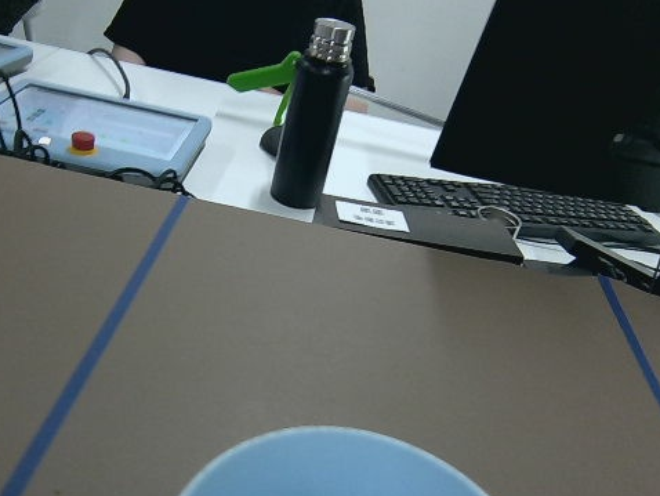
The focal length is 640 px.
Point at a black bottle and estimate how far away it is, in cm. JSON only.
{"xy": [322, 79], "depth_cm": 75.7}
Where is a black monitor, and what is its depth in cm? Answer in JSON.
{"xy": [583, 100], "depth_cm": 62.9}
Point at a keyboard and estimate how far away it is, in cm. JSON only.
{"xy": [543, 213], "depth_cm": 92.4}
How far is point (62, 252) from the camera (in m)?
0.487
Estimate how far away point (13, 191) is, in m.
0.547
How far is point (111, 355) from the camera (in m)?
0.402
